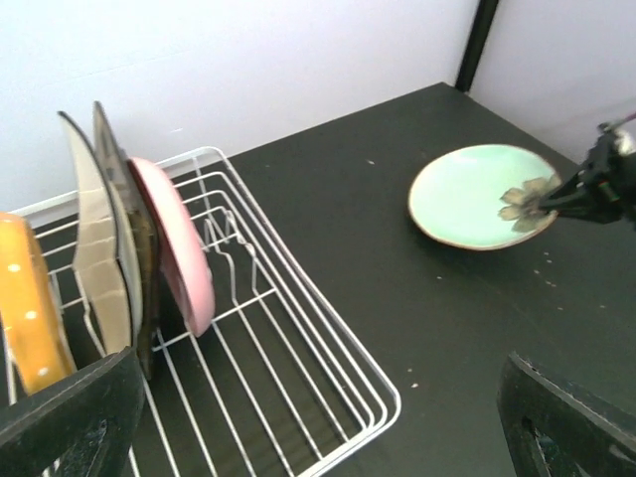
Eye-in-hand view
In the picture, does the pink plate near x=179, y=248 sit to the left or to the right of the jaws of the gripper?
=> Left.
Tell me if the gripper is on the right or left side of the orange plate near x=30, y=308 as shown in the photo.
=> Right.
Would the fingertips overshoot the orange plate near x=30, y=308 if the gripper advanced 12 cm? (Y/N)
=> N.
